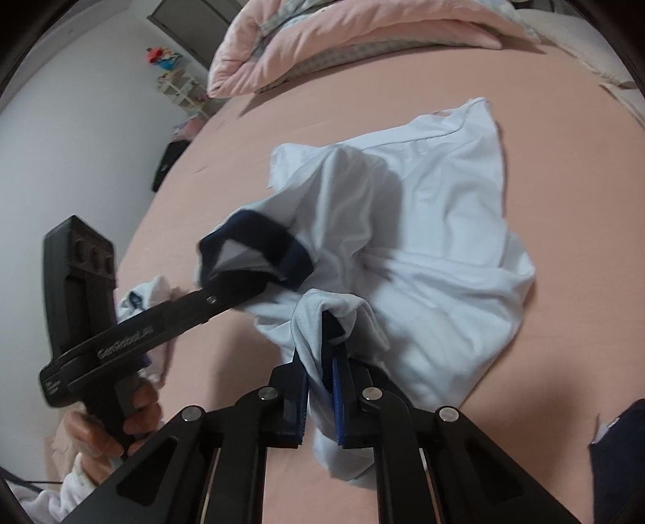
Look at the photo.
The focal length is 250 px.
Prompt: Which is farther out, the spot at pixel 301,400 or the spot at pixel 478,255? Answer in JSON.
Response: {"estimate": "spot at pixel 478,255"}

Prompt: Estimate how far from the lens the spot at pixel 402,200 is. Report lengths in inches. A rough figure will do. Answer in JSON.
Response: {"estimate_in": 7}

Prompt: closer to camera: the spot at pixel 221,258 or the spot at pixel 146,204? Answer in JSON.
Response: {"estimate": "spot at pixel 221,258"}

Prompt: distance from camera to the spot at pixel 338,342? Report lengths in inches. A rough figure will do. Answer in JSON.
Response: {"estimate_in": 4}

Prompt: Check whether the distance from the camera to the spot at pixel 435,300 exceeds 2 in. Answer in JSON.
Response: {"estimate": true}

